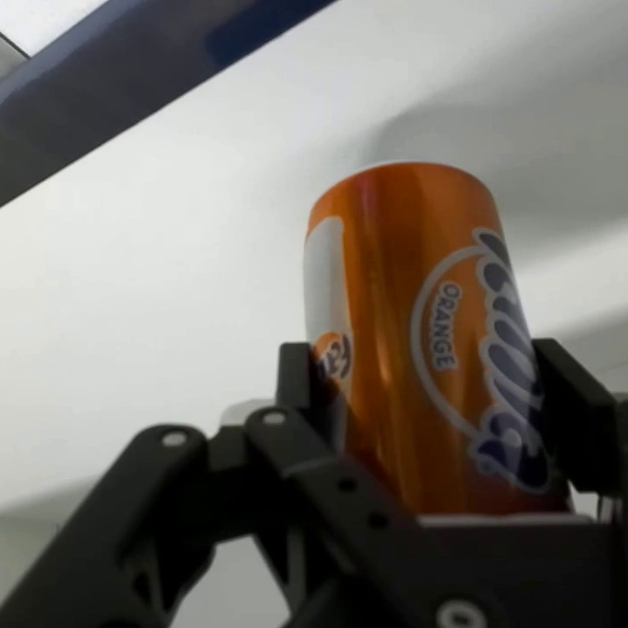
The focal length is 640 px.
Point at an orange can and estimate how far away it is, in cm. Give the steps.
Position in the image: (419, 332)
Edges: (320, 375), (526, 324)
Apparent size = sqrt((526 - 320)^2 + (375 - 324)^2) = 212 px
Physical size ≈ 5.0 cm
Distance from the camera = focal length * physical size / apparent size = 640 * 5.0 / 212 = 15.1 cm
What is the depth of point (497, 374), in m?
0.14
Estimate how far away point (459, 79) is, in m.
0.19
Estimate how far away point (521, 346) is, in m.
0.14
